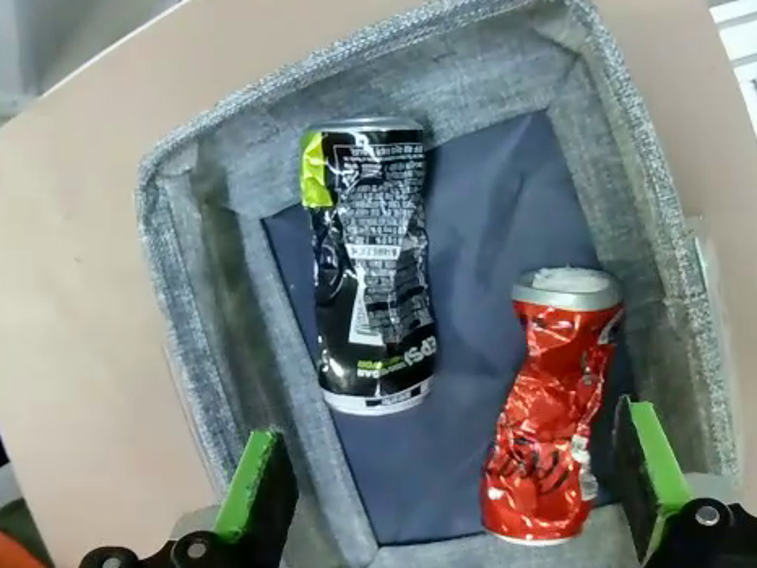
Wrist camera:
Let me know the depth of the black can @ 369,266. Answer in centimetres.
25.8
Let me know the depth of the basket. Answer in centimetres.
27.5
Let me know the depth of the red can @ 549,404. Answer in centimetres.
24.4
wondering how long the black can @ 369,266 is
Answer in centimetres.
13.1
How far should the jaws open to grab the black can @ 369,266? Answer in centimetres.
5.4
